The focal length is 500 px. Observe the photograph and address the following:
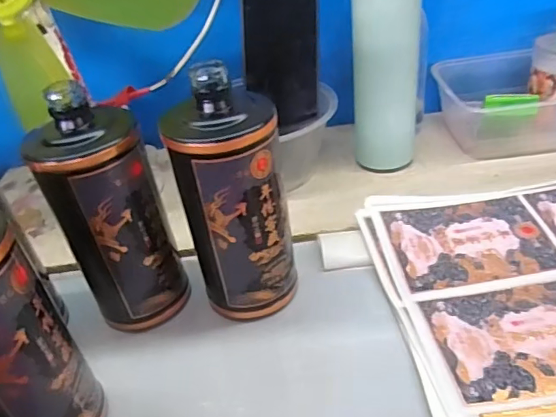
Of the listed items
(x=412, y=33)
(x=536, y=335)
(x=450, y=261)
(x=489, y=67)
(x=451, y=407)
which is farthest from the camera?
(x=489, y=67)

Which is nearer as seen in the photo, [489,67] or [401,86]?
[401,86]

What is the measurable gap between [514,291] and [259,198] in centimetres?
22.0

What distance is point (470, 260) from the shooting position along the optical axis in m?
0.43

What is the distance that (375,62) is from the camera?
0.50m

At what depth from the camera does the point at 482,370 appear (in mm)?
342

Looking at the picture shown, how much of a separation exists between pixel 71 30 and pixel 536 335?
500 mm

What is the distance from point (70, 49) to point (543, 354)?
50.4 centimetres

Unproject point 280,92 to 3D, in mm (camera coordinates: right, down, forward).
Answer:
(2, -118, 525)

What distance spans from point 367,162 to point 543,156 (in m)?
0.19

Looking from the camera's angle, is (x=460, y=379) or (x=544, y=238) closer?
(x=460, y=379)

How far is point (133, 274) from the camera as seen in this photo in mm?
386

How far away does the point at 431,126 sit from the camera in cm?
61.6

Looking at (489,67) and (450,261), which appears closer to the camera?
(450,261)

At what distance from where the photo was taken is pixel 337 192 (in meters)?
0.54

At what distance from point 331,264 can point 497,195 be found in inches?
7.12

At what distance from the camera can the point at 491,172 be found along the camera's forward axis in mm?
531

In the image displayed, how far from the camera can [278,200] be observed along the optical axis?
1.220ft

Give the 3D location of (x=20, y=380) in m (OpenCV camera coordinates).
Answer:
(-0.146, 0.097, 0.278)

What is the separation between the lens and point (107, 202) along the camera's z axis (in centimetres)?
34.5

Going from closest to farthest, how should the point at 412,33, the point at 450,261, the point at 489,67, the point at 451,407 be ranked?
the point at 451,407, the point at 450,261, the point at 412,33, the point at 489,67

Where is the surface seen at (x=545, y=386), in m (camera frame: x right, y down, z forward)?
(0.178, 0.119, 0.328)

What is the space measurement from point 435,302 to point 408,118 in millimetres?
212
